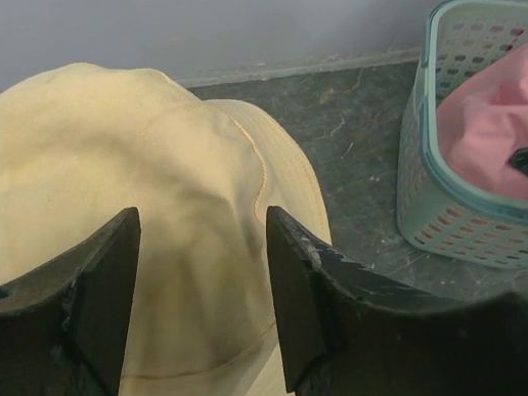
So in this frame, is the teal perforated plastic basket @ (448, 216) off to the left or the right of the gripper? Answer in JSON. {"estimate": "right"}
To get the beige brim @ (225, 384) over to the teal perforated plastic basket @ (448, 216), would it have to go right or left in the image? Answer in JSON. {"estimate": "right"}
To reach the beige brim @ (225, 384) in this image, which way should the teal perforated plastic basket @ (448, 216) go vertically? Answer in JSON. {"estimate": "down"}
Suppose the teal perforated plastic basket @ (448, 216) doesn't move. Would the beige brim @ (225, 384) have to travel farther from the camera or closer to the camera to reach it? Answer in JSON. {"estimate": "farther"}
